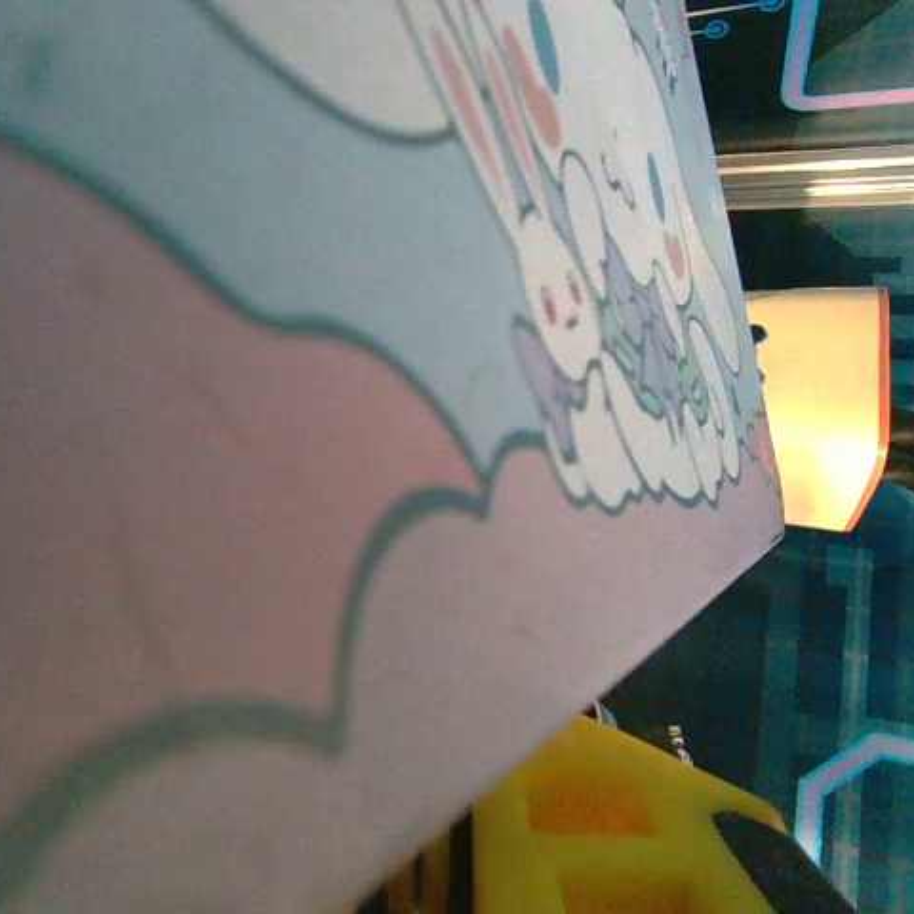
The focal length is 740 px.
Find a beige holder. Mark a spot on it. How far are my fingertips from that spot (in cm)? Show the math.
Where the fingertips would meet: at (413, 728), depth ≈ 9.3 cm
Beige holder: at (825, 353), depth ≈ 43.7 cm
Forward = object depth - fingertip depth = 43.7 - 9.3 = 34.4 cm
Right of the fingertips ≈ 24.9 cm
Down from the fingertips ≈ -9.5 cm
Straight-line distance = √(forward² + right² + down²) = √(34.4² + 24.9² + (-9.5)²) = 43.5 cm
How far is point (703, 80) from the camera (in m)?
0.639
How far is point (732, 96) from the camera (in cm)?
64.8
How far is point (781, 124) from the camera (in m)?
0.667
